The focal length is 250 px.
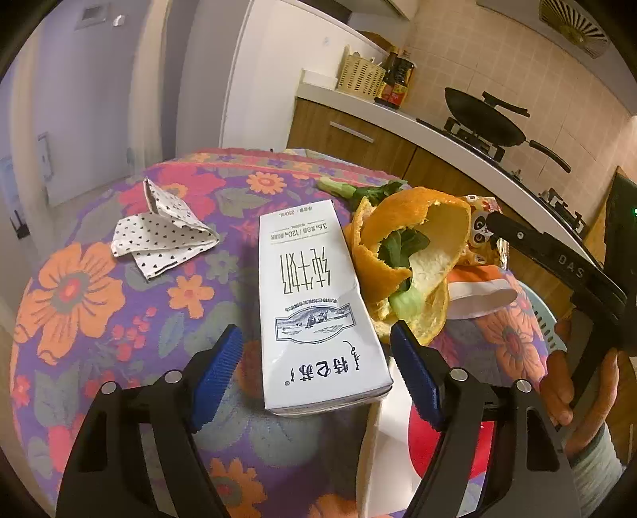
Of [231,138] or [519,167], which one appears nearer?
[231,138]

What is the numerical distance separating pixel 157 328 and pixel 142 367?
0.03m

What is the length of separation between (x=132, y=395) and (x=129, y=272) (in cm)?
12.6

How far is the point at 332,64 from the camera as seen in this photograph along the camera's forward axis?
0.61m

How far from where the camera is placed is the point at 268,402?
0.09 metres

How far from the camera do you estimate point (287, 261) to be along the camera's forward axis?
0.464ft

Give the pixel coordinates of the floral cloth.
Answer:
(80, 303)

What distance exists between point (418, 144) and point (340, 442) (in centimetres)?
57.6

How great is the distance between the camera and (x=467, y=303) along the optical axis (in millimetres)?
180

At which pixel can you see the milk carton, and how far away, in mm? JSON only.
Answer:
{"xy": [315, 303], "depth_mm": 120}

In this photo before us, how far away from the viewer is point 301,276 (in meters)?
0.13

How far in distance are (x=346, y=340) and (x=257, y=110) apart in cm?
66.6

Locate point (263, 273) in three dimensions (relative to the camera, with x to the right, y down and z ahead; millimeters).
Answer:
(-32, 5, 139)

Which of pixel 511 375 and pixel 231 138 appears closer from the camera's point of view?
pixel 511 375

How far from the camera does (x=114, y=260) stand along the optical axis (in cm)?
14.9

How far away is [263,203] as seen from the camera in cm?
25.0

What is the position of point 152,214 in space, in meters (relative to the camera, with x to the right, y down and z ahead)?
(-0.157, -0.047, 0.190)

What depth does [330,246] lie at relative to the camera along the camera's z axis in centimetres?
14.3

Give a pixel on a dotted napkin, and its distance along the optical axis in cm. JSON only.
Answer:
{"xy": [163, 231], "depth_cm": 17.5}

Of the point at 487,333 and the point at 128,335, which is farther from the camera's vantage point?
the point at 487,333
